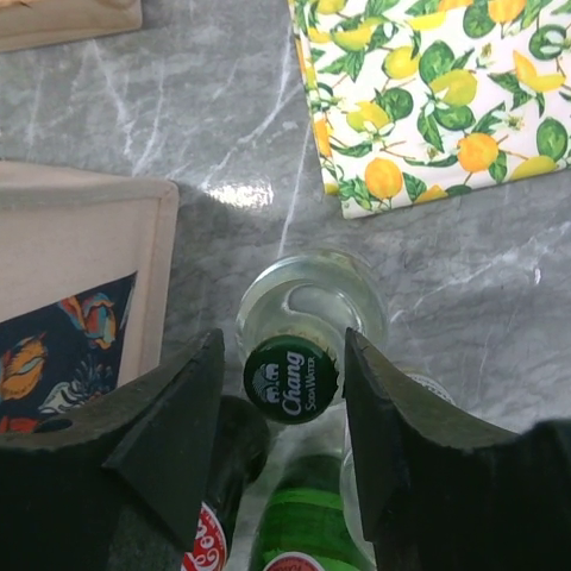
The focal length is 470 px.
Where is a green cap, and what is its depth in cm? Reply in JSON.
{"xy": [290, 374], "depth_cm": 13.5}
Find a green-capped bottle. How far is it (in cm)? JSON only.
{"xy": [297, 309], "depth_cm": 16.9}
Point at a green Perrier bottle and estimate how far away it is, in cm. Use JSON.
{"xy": [303, 535], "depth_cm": 23.4}
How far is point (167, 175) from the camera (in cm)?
30.3
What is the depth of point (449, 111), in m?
0.264
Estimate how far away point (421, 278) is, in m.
0.290
